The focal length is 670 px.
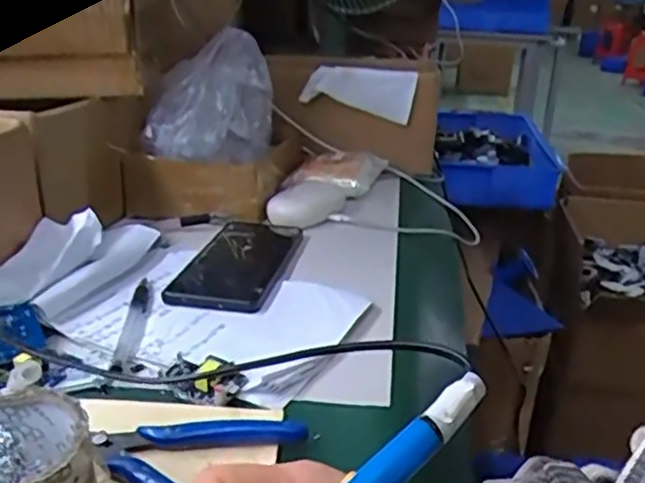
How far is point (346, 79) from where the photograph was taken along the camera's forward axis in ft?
2.623

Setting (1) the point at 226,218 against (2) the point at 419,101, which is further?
(2) the point at 419,101

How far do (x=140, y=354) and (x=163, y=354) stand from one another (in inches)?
0.59

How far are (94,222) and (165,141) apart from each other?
15.8cm

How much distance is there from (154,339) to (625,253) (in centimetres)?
112.8

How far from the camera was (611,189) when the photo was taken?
1.409m

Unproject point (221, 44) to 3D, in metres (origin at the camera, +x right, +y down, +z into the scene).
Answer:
(-0.101, -0.196, 0.670)

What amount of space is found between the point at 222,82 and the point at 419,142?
287 millimetres

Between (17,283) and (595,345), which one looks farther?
(595,345)

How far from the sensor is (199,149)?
67.0 cm

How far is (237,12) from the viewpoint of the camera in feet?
2.993

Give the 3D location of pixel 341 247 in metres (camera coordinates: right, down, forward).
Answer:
(0.020, 0.007, 0.686)

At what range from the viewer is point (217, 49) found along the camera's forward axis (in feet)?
2.173

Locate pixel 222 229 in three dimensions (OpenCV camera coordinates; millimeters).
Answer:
(-98, -12, 656)

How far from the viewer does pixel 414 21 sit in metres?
1.066

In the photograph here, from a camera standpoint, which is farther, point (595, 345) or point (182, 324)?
point (595, 345)

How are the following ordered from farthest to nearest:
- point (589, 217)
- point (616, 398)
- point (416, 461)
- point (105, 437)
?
point (589, 217) → point (616, 398) → point (105, 437) → point (416, 461)

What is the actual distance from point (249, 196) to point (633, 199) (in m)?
1.045

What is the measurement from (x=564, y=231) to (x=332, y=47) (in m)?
0.708

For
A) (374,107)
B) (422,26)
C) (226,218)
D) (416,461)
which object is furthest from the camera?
(422,26)

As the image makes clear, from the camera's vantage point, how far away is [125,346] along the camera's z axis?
0.448m

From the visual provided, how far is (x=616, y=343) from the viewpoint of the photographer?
1229 mm

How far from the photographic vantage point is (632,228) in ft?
4.490
